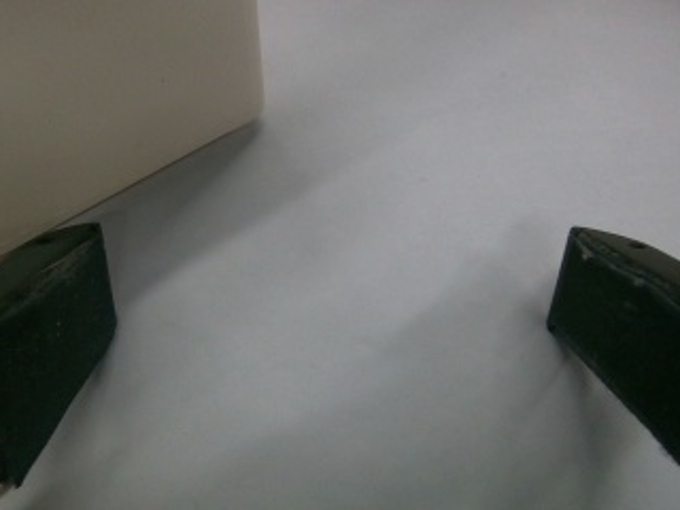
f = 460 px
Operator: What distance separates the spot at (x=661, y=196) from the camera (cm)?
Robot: 11.4
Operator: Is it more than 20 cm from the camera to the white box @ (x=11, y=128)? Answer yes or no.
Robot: no
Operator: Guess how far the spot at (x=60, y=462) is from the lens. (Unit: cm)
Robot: 7.3
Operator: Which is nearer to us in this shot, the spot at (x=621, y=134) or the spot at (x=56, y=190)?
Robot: spot at (x=56, y=190)
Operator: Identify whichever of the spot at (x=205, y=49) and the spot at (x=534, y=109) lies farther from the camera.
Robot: spot at (x=534, y=109)
